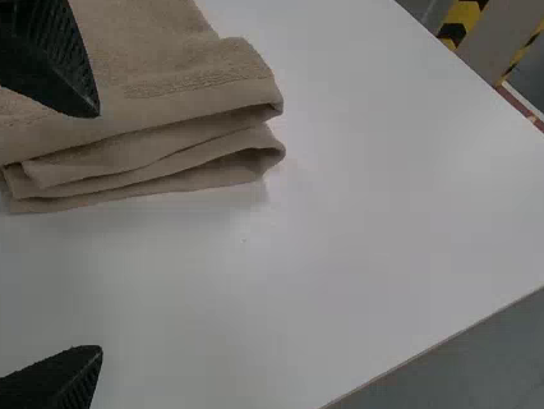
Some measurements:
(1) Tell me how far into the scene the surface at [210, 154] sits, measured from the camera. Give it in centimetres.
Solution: Roughly 30 centimetres.
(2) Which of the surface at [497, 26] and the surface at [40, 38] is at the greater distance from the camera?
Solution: The surface at [497, 26].
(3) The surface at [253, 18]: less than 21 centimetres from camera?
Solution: No.
